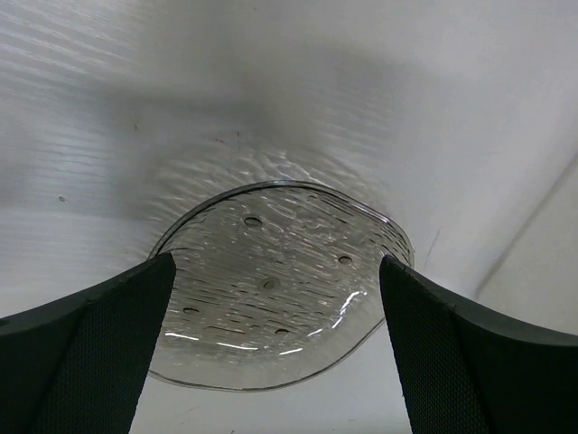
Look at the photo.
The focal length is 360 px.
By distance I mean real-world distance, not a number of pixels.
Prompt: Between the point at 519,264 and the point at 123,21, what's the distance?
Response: About 24.8 cm.

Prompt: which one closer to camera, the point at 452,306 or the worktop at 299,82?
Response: The point at 452,306.

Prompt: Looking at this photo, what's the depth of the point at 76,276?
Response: About 16.3 cm.

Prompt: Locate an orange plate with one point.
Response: Orange plate not visible.

